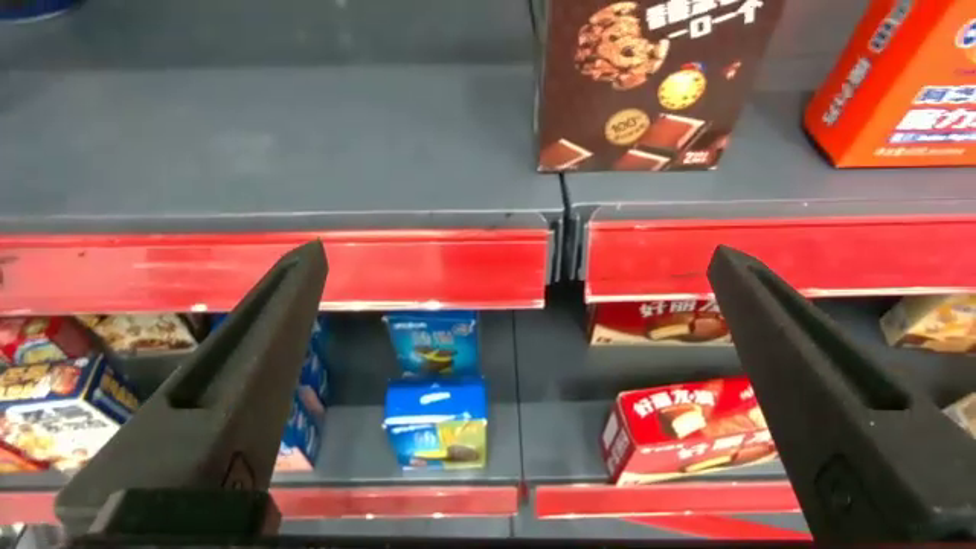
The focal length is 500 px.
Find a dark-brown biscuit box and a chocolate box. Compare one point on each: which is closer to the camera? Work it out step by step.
Dark-brown biscuit box: pixel (651, 61), depth: about 19.5 cm
Chocolate box: pixel (665, 321), depth: about 59.1 cm
Comparison: 19.5 < 59.1
Closer: dark-brown biscuit box
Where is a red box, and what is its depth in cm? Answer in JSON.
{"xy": [687, 427], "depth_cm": 46.0}
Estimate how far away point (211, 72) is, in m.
0.304
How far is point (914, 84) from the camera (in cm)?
20.2
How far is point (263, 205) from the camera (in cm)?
22.9
